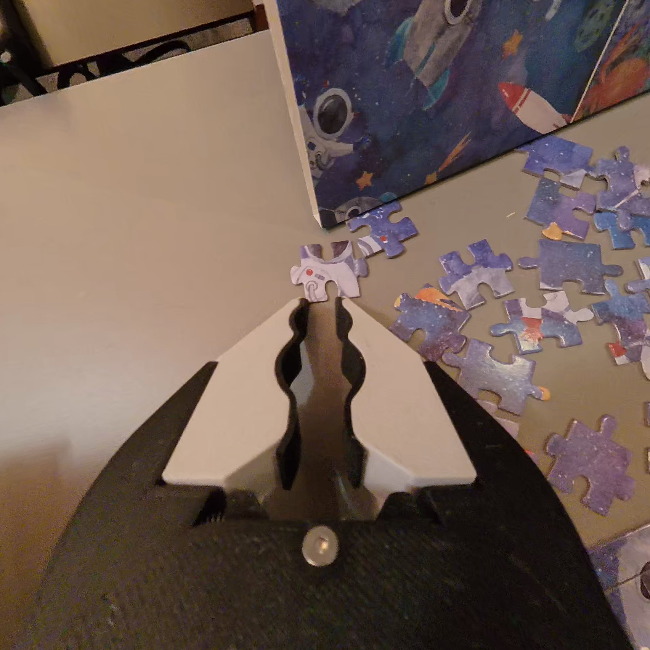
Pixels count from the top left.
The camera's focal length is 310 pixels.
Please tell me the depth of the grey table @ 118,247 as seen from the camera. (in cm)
16.3 centimetres

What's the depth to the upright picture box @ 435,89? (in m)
0.129 metres

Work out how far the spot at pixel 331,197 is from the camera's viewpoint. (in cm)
14.7 centimetres

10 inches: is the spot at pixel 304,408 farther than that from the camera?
Nope

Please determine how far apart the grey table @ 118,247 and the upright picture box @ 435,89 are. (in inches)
6.6 inches

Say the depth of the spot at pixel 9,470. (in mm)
136 millimetres

